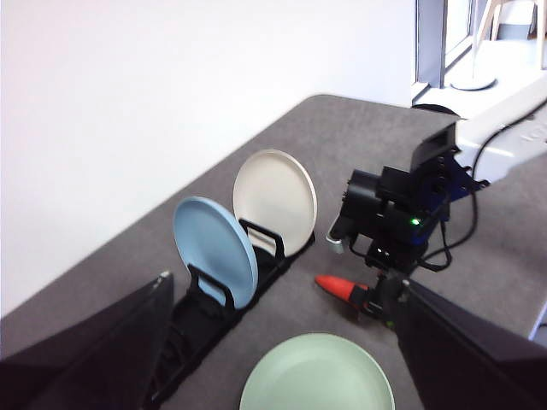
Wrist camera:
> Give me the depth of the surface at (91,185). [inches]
32.7in
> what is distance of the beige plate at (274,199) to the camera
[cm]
74.7cm
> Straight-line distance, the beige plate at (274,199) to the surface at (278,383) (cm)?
32.6cm
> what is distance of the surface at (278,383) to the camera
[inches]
22.2in
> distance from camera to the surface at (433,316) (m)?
0.099m
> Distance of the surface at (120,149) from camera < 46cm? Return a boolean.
False
